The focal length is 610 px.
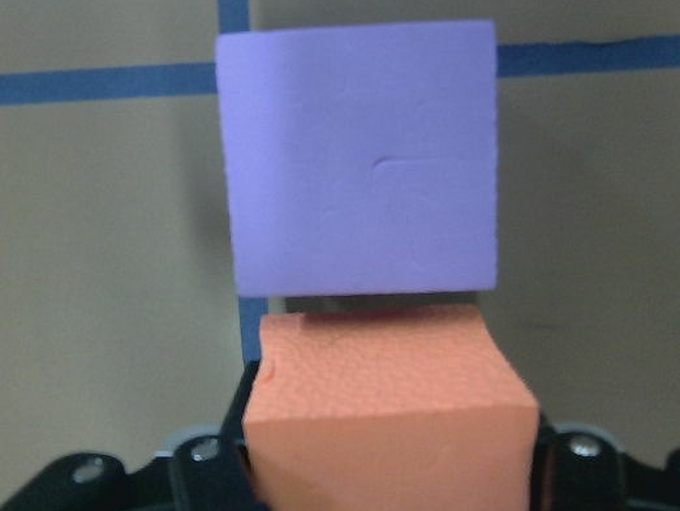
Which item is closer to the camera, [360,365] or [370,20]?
[360,365]

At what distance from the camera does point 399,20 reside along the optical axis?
0.189 metres

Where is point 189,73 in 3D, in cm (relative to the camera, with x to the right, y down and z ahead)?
(-4.9, -5.9, 19.5)

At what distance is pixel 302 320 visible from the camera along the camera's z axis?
149mm

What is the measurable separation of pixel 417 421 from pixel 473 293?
0.095 meters

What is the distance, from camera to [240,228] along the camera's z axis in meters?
0.139

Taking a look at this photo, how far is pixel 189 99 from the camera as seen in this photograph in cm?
19.6

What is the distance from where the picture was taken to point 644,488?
100 mm

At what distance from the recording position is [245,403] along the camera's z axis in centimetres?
12.4

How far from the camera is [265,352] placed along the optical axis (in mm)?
138

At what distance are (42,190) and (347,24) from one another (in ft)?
0.379

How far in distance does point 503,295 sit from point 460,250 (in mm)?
73

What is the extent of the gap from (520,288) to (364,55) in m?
0.106

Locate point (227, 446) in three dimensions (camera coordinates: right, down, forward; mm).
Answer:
(-20, 34, 109)

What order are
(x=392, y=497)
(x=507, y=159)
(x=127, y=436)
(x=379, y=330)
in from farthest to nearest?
(x=127, y=436) → (x=507, y=159) → (x=379, y=330) → (x=392, y=497)

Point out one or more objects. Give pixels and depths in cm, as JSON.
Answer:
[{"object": "orange block", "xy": [388, 439], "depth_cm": 11.6}, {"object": "purple block", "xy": [362, 172], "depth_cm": 13.6}]

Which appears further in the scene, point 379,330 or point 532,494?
point 379,330

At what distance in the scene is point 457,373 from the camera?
0.417ft
